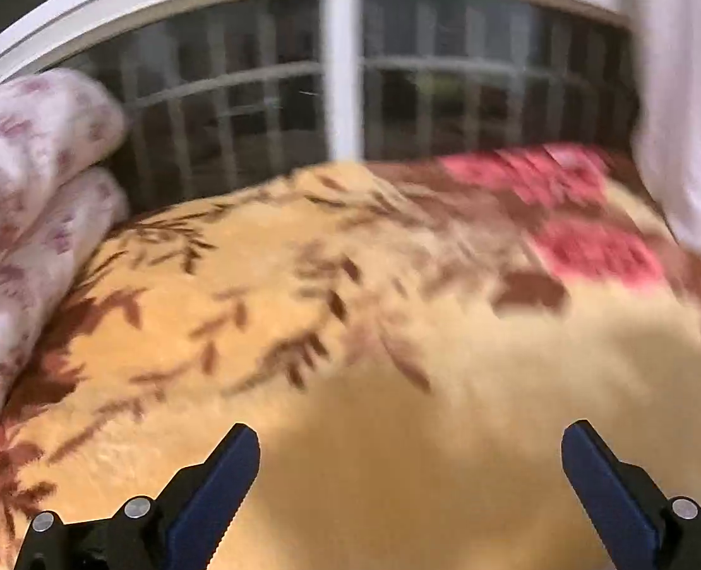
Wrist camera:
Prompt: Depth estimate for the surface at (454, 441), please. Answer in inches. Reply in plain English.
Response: The distance between the lens and the surface at (454, 441) is 9 inches.

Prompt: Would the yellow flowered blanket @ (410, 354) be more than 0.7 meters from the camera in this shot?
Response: No

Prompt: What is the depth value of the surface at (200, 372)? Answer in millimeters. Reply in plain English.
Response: Relative to the camera, the surface at (200, 372) sits at a depth of 325 millimeters.

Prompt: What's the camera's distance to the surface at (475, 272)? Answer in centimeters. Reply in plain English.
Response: The camera sees the surface at (475, 272) at a depth of 43 centimeters.

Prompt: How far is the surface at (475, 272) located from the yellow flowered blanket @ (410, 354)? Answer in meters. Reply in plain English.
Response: Measured in 3D, the distance from the surface at (475, 272) to the yellow flowered blanket @ (410, 354) is 0.16 meters.

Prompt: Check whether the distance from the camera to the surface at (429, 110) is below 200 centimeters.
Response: Yes

